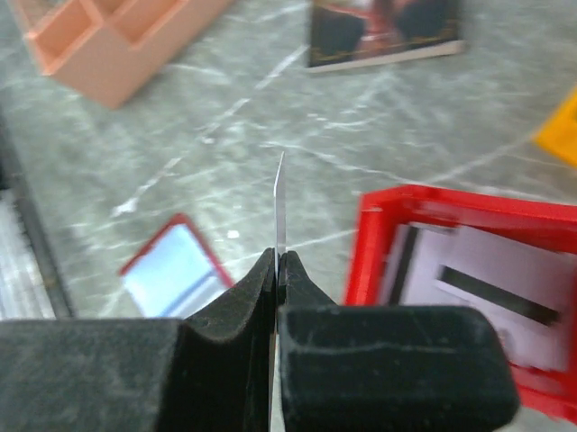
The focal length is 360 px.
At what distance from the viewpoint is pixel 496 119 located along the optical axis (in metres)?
0.300

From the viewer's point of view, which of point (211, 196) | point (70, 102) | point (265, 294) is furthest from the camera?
point (70, 102)

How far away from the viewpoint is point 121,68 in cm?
41.2

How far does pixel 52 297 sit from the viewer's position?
1.436 ft

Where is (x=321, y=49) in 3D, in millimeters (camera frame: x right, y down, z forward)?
(27, -166, 358)

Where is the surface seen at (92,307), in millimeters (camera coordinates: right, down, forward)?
(-238, 110, 412)

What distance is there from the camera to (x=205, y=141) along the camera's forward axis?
1.305 feet

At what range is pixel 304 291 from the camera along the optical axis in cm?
9.8

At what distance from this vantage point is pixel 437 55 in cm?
32.5

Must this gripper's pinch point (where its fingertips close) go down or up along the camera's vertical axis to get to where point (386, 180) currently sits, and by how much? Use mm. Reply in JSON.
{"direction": "up", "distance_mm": 47}

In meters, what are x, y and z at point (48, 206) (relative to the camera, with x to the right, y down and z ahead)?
(-0.328, -0.009, 0.466)

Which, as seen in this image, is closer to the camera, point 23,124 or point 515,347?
point 515,347

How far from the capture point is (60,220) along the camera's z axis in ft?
1.489

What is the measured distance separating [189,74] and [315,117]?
17.5 cm

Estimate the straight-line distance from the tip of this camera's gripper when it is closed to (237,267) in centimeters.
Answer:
21.9

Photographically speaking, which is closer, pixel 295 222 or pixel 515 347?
pixel 515 347

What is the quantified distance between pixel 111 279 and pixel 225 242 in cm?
15.5

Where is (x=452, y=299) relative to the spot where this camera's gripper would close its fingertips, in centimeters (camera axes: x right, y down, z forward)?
(12.5, 5.0, 12.5)

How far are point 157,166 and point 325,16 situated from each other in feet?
0.814

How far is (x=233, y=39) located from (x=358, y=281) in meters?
0.312

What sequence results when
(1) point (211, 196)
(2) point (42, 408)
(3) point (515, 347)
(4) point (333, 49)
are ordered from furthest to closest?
1. (1) point (211, 196)
2. (4) point (333, 49)
3. (3) point (515, 347)
4. (2) point (42, 408)

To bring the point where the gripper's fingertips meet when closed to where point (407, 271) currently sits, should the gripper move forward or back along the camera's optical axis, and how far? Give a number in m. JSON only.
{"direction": "forward", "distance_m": 0.140}

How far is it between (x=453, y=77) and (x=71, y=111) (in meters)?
0.480

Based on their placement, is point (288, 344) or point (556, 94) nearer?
point (288, 344)

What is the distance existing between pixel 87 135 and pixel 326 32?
1.098ft

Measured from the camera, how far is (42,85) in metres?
0.513

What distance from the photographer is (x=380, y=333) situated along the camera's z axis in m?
0.033
